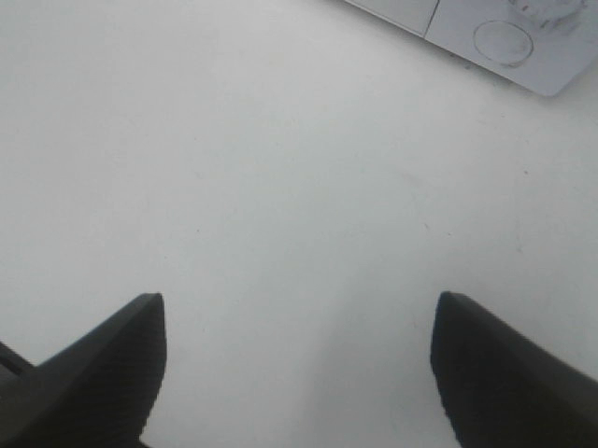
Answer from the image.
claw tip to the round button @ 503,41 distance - 25 centimeters
